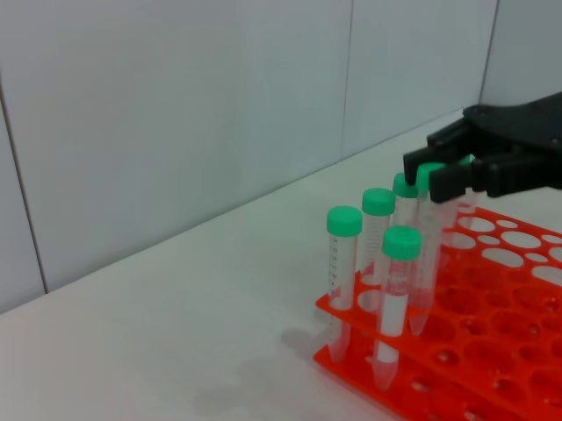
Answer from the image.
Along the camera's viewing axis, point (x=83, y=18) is 15.1 inches out.
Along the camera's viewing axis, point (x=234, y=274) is 18.1 inches out.
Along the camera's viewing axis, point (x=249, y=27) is 19.5 inches out.
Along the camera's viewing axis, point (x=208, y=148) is 20.1 inches out.
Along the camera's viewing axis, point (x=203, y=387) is 13.7 inches out.
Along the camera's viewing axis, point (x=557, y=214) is 22.2 inches out.
